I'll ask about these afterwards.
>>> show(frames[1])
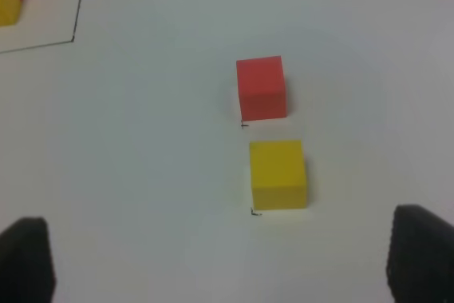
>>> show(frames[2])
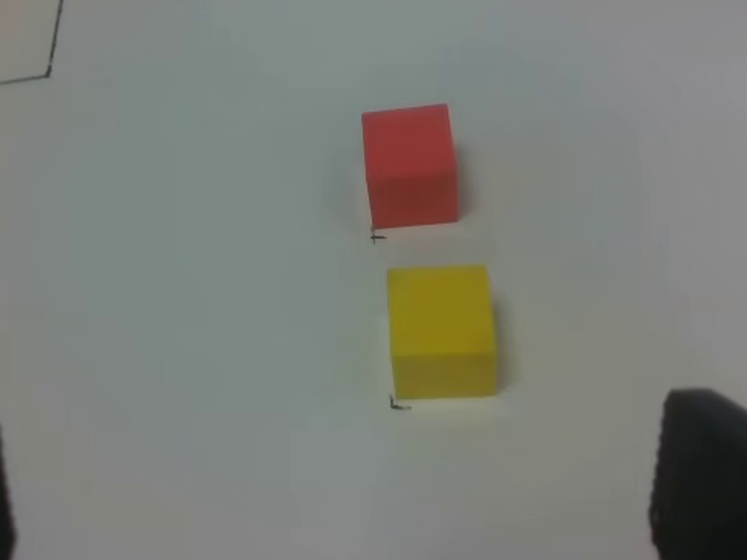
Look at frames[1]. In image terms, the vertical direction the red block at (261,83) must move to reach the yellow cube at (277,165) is down.
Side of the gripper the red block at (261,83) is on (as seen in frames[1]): right
